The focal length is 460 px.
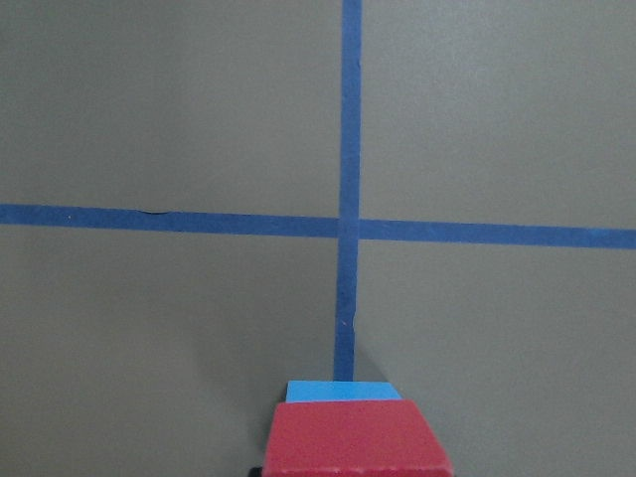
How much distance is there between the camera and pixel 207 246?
22.8cm

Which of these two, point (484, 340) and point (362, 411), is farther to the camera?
point (484, 340)

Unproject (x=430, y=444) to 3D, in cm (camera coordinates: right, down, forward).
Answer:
(3.5, 6.3, 14.2)

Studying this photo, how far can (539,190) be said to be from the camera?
0.772 feet

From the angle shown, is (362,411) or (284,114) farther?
(284,114)

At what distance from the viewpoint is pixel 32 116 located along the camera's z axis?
0.229m

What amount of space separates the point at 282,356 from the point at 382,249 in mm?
72

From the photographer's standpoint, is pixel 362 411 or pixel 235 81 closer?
pixel 362 411

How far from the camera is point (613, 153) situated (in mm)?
237

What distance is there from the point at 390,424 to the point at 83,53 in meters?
0.224

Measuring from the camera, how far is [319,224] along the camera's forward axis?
231 millimetres

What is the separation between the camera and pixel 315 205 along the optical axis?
231mm

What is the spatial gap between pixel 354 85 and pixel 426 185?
2.46 inches

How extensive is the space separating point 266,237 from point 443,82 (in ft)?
0.393

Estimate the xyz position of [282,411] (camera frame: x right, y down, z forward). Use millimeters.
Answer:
(-12, 60, 163)

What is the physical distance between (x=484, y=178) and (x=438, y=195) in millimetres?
25

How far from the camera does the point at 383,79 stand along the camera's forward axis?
0.772 feet

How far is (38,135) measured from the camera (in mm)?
228

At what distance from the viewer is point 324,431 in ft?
0.490

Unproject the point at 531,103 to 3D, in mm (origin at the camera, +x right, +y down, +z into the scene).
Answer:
(110, -71, 237)

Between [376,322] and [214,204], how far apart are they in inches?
3.93
